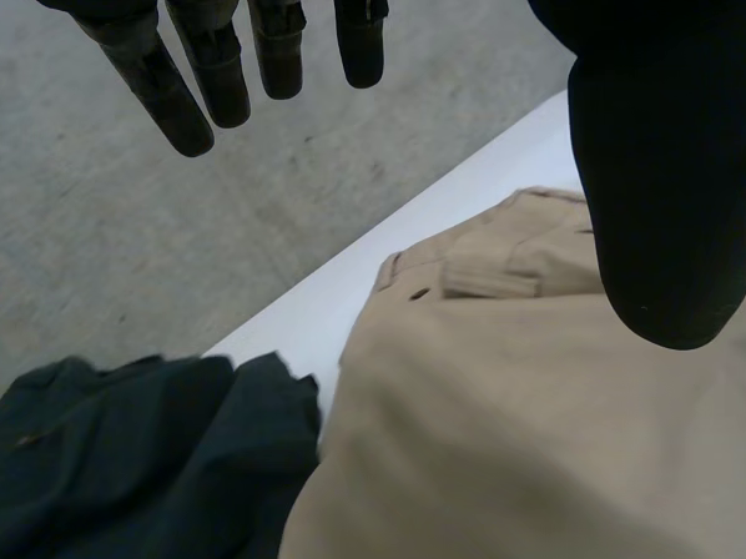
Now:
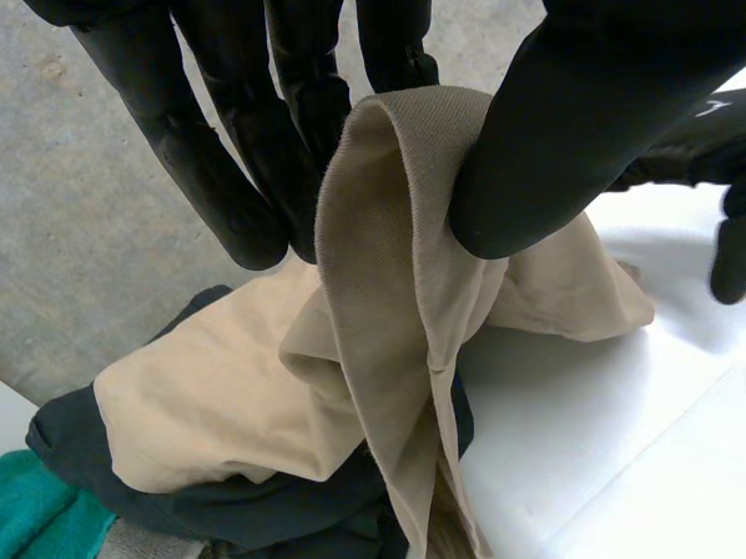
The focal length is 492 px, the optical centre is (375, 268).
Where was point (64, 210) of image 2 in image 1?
out of view
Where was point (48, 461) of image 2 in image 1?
out of view
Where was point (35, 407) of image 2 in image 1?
out of view
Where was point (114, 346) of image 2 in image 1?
out of view
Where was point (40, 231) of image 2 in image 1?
out of view
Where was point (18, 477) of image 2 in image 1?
out of view
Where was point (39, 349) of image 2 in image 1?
out of view
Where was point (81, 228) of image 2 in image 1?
out of view
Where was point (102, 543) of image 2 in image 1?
out of view
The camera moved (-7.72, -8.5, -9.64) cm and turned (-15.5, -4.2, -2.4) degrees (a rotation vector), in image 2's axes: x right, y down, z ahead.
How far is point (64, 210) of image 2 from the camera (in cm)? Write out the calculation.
Same point in image 1: out of view, so can't triangulate
Depth: about 61.6 cm
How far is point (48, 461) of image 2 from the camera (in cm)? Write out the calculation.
Same point in image 1: out of view, so can't triangulate
Depth: about 41.7 cm
